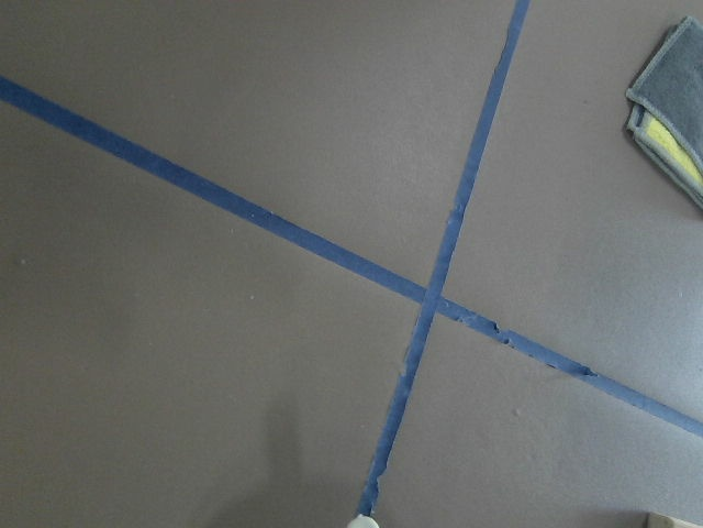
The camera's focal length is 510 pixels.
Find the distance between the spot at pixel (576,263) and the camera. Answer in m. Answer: 0.351 m.
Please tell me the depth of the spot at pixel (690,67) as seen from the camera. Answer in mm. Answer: 409 mm.
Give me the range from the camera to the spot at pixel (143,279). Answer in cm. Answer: 24.3 cm.
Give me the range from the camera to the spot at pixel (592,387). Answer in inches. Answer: 13.6 in.
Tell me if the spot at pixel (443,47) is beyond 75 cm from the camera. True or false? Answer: False.
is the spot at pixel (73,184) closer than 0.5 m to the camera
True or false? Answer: True.
